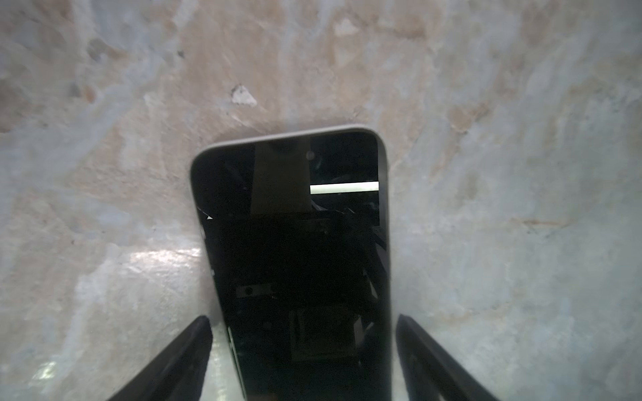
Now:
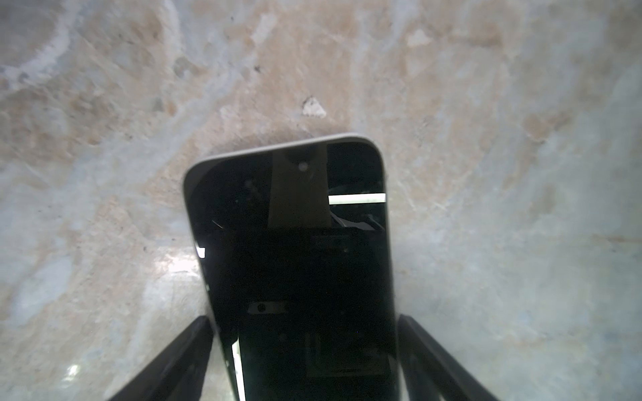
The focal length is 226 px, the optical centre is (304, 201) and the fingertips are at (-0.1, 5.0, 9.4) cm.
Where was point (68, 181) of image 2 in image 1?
out of view
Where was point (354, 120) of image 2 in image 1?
[285, 109]
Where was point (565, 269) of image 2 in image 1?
[487, 250]
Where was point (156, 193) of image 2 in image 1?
[80, 184]
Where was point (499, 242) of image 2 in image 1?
[429, 227]
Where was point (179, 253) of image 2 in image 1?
[111, 246]
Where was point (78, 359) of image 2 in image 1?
[9, 359]
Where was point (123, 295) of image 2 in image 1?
[54, 291]
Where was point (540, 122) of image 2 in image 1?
[463, 113]
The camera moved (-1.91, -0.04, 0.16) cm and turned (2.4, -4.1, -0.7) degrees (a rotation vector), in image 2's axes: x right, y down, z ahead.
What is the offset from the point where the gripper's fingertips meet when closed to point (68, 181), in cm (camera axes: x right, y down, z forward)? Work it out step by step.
Match in image 1: out of view, so can't triangulate
Depth by eye ~ 8.5 cm
Right of the camera = (x - centre x) * depth / focal length = (68 - 304) * 8.5 / 226 = -8.9 cm
Down from the camera = (y - centre y) * depth / focal length = (181 - 201) * 8.5 / 226 = -0.8 cm
Offset = (right, down, depth) - fingertips = (-8.9, -0.8, 8.5) - (-0.1, 5.0, 9.4) = (-8.8, -5.8, -0.9) cm
Would the fingertips close on that exact spot? no
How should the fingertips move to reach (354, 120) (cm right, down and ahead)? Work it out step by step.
Match in image 1: (285, 109)
Lens distortion: small
Corrected for the turn = (285, 109) rotated by (-2.4, 4.1, 0.7) degrees = (302, 120)
Disparity in x = 302 - 354 = -52 px
Pixels from centre = 302 - 304 = -2 px
Depth = (focal length * move right - pixels from centre * move ahead) / disparity = (226 * (-1.91) - (-2) * 0.16) / (-52) = (-431.66 - (-0.32)) / (-52) = -431.34 / (-52) = 8.3 cm
Right of the camera ~ 1.8 cm
Down from the camera ~ -2.8 cm
Offset = (right, down, depth) - fingertips = (1.8, -2.8, 8.3) - (-0.1, 5.0, 9.4) = (1.9, -7.8, -1.1) cm
Would the fingertips close on that exact spot? no
